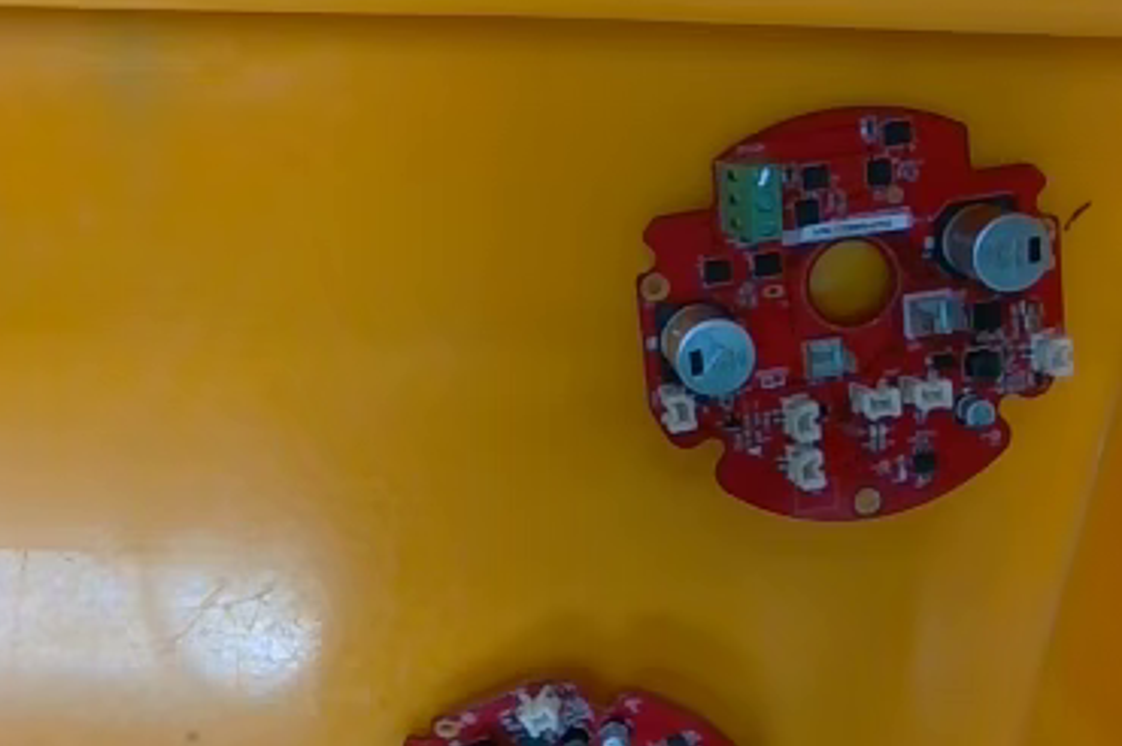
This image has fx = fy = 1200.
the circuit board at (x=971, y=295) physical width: 0.090m.
